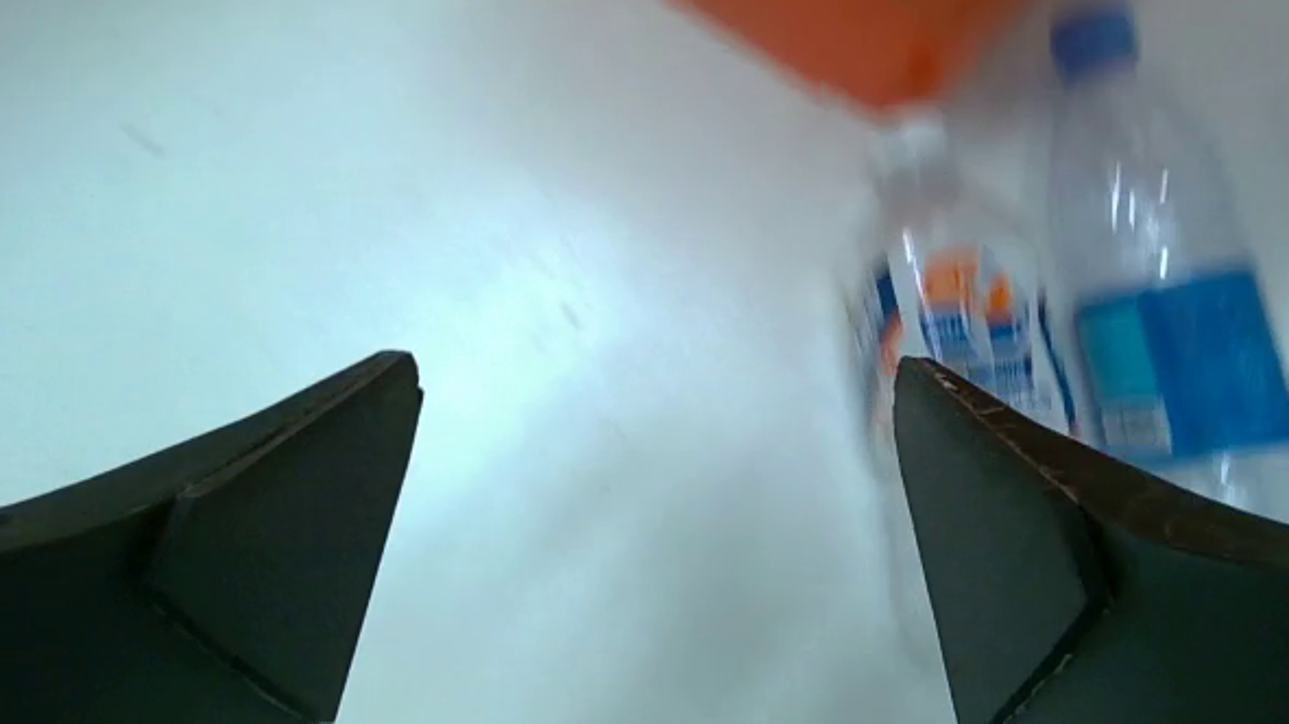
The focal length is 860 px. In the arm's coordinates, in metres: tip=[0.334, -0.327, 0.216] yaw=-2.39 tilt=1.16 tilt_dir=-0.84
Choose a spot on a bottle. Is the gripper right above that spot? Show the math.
Bottle: pixel (1185, 395)
Spot straight below the gripper: (648, 455)
Error right in the picture ≈ 0.185 m
Error up in the picture ≈ 0.016 m
Picture right, in the arm's axes = (cos(yaw), sin(yaw)) = (cos(-2.39), sin(-2.39)) = (-0.731, -0.683)
Picture up, in the arm's axes = (-sin(yaw), cos(yaw)) = (0.683, -0.731)
Move = error right × picture right + error up × picture up = 0.185 × (-0.731, -0.683) + 0.016 × (0.683, -0.731) = (-0.124, -0.138) m
Target = tip + move = (0.334, -0.327) + (-0.124, -0.138) = (0.210, -0.465) m
Length of the move = √((-0.124)² + (-0.138)²) = 0.186 m
Lined up (within 0.02 m)? 0.186 ≥ 0.02, so no
